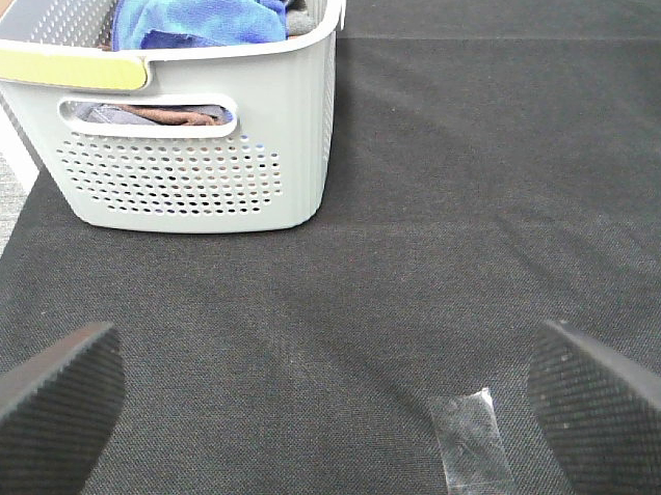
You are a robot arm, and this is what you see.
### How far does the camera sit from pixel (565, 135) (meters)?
Somewhere near 0.551 m.

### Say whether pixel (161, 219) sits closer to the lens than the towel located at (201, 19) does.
yes

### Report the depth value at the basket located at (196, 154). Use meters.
0.378 m.

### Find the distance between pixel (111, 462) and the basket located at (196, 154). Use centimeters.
About 21.7 cm, straight-line.

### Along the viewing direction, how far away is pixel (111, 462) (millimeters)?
I'd estimate 345 mm.

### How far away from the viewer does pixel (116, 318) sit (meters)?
It's roughly 0.413 m from the lens.

